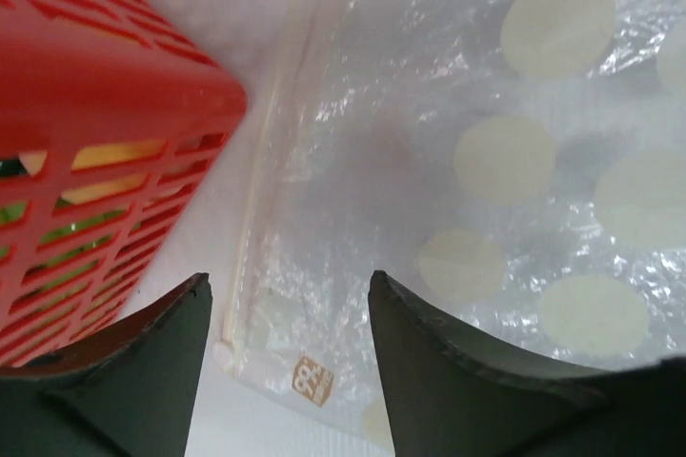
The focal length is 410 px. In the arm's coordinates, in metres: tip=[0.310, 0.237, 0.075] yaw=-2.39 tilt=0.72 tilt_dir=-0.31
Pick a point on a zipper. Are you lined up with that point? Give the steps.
Zipper: at (251, 210)
Where the gripper would land if lowered straight down: (326, 236)
Offset right in the image ~ -0.040 m
Offset up in the image ~ 0.009 m
Image right, in the arm's axes = (cos(yaw), sin(yaw)) = (cos(-2.39), sin(-2.39)) = (-0.731, -0.683)
Image up, in the arm's axes = (-sin(yaw), cos(yaw)) = (0.683, -0.731)
Move = offset right * image right + offset up * image up = -0.040 * (-0.731, -0.683) + 0.009 * (0.683, -0.731) = (0.035, 0.021) m
Target = tip + move = (0.310, 0.237) + (0.035, 0.021) = (0.345, 0.258) m
Distance to move = sqrt(0.035**2 + 0.021**2) = 0.041 m
Lined up (within 0.02 m)? 0.041 >= 0.02, so no
